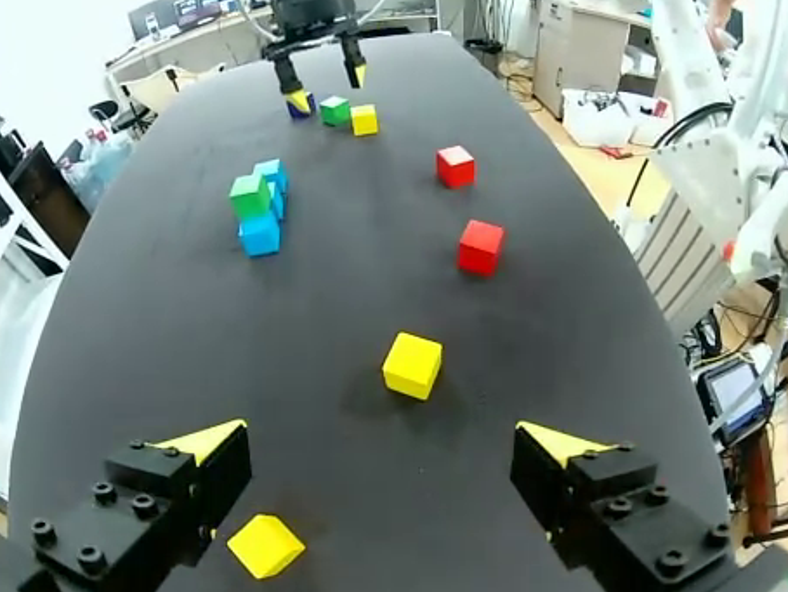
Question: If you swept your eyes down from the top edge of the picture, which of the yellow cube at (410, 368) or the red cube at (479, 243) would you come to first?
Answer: the red cube

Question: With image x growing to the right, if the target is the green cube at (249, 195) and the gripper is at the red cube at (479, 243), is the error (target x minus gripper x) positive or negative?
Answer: negative

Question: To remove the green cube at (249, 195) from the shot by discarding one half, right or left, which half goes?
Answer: left

